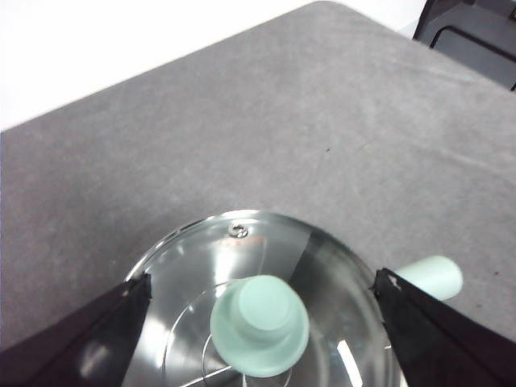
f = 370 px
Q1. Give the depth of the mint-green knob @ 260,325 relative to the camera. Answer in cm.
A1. Around 16.4 cm.

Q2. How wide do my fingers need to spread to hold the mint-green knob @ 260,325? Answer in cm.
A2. Around 4.9 cm.

